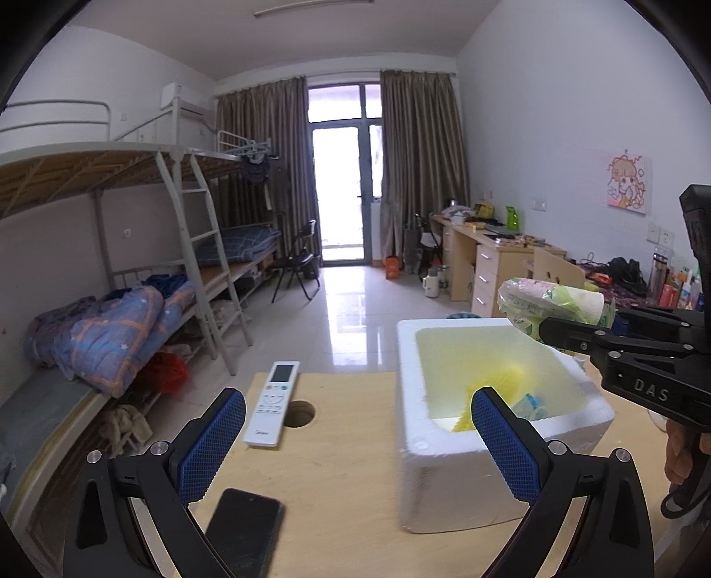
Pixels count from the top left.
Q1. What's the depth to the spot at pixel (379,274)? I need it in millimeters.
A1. Depth: 3336 mm.

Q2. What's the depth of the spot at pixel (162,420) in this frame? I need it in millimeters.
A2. It's about 1183 mm away.

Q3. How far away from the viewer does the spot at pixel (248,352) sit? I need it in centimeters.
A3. Looks like 186.8 cm.

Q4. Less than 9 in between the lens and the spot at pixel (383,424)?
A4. no

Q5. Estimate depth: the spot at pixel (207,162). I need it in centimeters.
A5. That's 186.9 cm.

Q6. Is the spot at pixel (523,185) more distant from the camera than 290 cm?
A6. no

